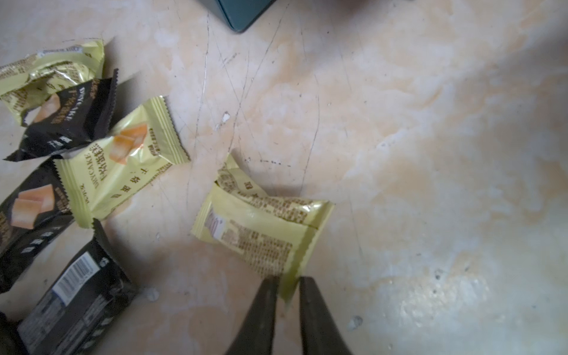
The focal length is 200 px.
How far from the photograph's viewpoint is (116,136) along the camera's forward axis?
13.8 centimetres

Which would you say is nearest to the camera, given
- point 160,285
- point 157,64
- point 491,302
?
point 491,302

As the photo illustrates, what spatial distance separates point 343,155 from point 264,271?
7.8 centimetres

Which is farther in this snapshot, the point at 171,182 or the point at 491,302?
the point at 171,182

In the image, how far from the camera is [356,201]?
0.389ft

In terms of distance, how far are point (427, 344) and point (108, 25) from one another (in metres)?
0.32

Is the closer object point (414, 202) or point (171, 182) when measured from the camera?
point (414, 202)

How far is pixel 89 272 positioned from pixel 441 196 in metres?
0.21

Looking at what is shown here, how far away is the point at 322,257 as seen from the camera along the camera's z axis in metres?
0.12

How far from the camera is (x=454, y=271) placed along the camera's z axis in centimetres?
10.4

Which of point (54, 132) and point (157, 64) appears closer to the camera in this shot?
point (54, 132)

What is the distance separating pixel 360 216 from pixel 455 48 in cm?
11.7

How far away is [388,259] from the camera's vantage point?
0.11 m

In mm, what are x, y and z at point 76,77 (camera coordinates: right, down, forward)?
(-155, -70, 151)

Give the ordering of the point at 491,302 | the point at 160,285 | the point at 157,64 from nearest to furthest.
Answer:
the point at 491,302 → the point at 160,285 → the point at 157,64

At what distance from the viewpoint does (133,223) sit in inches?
5.57

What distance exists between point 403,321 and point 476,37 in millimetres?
165

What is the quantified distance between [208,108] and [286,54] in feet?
0.22

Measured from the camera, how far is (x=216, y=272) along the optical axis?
0.12 meters

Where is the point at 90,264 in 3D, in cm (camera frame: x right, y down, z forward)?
(-11.9, 5.0, 12.5)

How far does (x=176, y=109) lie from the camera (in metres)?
0.15

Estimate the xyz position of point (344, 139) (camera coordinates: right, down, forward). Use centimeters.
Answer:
(3.8, -2.3, 12.7)

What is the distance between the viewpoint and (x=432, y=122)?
4.69 inches
